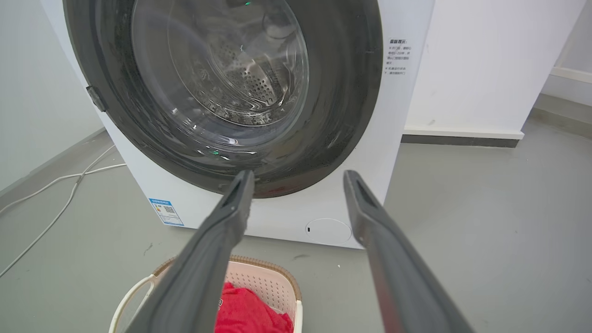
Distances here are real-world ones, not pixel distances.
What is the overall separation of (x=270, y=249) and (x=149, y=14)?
0.601 metres

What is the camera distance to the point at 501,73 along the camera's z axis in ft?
2.654

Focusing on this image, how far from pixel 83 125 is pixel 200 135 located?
1.216 meters

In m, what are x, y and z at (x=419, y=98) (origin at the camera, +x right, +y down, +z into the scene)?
(0.510, -0.269, 0.928)

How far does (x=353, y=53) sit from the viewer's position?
29.0cm

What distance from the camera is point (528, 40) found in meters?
0.732

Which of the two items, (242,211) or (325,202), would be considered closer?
(242,211)

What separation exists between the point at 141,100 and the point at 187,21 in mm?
171

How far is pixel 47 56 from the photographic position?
1.003 metres

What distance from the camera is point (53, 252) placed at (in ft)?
2.335

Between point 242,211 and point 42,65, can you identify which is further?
point 42,65

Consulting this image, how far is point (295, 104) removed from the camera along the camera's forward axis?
0.405m

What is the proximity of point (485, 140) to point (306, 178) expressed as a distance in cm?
98.3

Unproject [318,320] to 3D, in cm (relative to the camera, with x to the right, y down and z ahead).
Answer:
(5.7, 35.3, 51.7)

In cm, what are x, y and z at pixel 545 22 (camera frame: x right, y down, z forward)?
(81.8, -46.0, 69.1)

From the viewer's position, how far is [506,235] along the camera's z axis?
64.3cm

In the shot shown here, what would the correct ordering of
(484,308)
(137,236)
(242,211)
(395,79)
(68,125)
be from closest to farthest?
(242,211)
(395,79)
(484,308)
(137,236)
(68,125)

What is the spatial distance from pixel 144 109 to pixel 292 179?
31.8 centimetres

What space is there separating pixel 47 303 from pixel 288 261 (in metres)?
0.654

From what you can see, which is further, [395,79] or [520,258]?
[520,258]

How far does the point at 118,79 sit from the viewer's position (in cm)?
41.3

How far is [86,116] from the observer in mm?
1236

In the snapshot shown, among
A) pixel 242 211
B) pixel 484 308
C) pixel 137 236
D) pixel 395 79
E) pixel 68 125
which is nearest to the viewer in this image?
pixel 242 211
